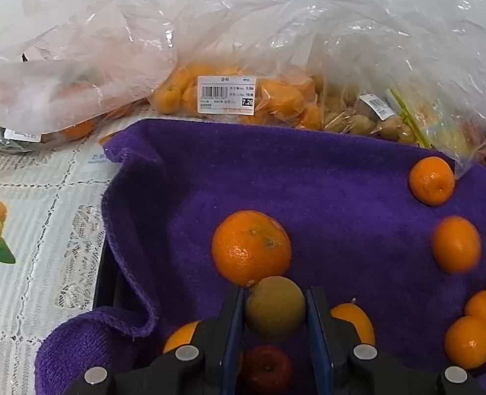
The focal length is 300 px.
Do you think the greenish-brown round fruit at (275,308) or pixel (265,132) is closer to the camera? the greenish-brown round fruit at (275,308)
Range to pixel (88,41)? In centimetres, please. 16.0 centimetres
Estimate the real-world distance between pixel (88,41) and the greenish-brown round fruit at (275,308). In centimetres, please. 19.1 centimetres
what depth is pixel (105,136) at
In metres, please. 0.251 metres
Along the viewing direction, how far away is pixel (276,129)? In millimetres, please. 224 millimetres
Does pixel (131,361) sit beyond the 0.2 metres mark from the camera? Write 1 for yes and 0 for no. 0
